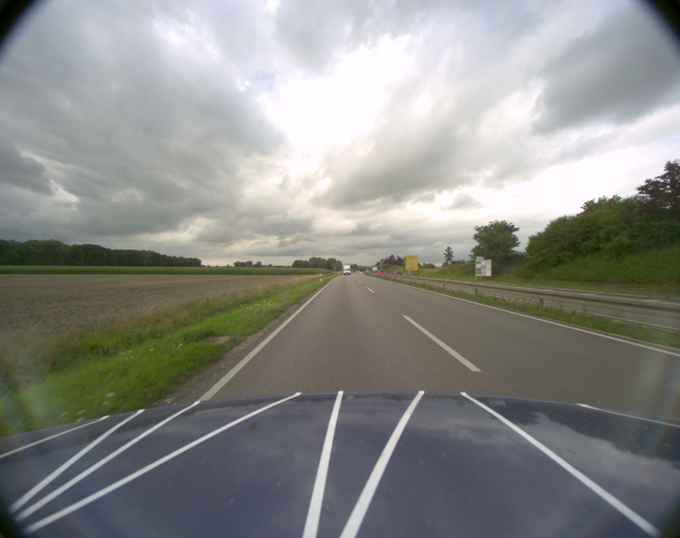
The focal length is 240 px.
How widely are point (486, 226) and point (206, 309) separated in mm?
41636

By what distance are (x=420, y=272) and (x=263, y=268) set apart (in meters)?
47.0

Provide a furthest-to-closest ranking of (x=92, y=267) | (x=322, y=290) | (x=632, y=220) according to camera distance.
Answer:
(x=92, y=267) → (x=632, y=220) → (x=322, y=290)

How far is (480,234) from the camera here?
39.6m

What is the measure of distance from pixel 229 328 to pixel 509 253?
4296cm

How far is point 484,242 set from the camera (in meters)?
38.0

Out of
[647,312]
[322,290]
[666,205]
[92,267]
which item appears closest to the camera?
[647,312]

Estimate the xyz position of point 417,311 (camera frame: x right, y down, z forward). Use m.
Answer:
(2.82, 1.49, 8.87)

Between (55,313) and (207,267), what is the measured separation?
65.5 m

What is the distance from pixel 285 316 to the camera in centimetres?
878

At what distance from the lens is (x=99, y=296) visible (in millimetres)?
13285

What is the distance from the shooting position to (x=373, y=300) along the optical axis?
40.1 ft

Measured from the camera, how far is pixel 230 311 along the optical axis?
11.1 meters

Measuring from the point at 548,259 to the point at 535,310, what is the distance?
96.0ft

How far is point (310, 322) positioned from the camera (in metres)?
7.59

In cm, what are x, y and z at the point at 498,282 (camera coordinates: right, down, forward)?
(2196, 144, 3327)

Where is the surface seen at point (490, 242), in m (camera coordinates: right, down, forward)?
(24.00, -4.68, 38.41)

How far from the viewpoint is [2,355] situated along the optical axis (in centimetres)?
414

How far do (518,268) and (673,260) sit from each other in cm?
1645

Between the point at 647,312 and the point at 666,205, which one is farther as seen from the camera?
the point at 666,205

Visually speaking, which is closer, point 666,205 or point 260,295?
point 260,295

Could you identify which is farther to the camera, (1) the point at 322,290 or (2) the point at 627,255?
(2) the point at 627,255

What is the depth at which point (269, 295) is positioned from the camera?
16689 millimetres
